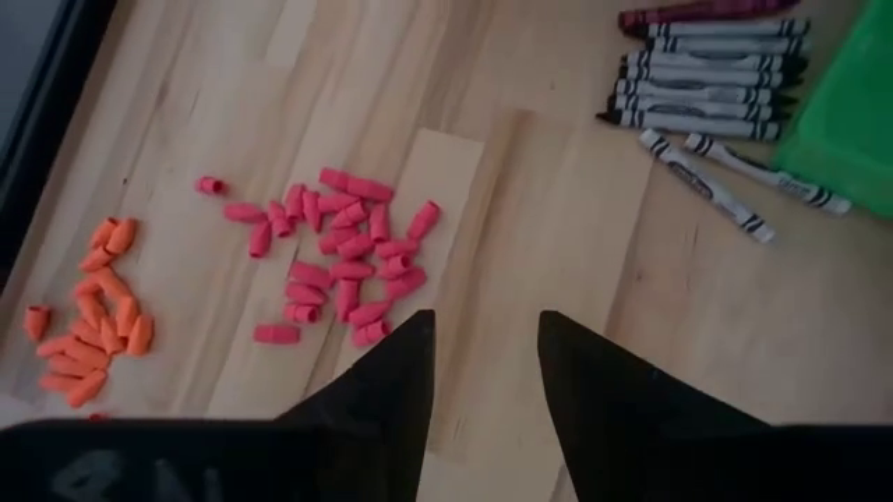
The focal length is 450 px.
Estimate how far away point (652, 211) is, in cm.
24.2
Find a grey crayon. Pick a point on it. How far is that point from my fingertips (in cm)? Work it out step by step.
Where the fingertips would meet: pixel (491, 334), depth ≈ 11.0 cm
Grey crayon: pixel (796, 46), depth ≈ 23.5 cm
Ahead = object depth - fingertip depth = 23.5 - 11.0 = 12.5 cm
Right of the fingertips ≈ 17.2 cm
Down from the fingertips ≈ -12.9 cm
Total distance = sqrt(ahead^2 + right^2 + down^2) = sqrt(12.5^2 + 17.2^2 + (-12.9)^2) = 24.9 cm
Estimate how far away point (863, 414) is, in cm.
21.4
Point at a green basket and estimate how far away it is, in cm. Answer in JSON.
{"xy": [835, 151], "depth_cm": 17.9}
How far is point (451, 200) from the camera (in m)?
0.26
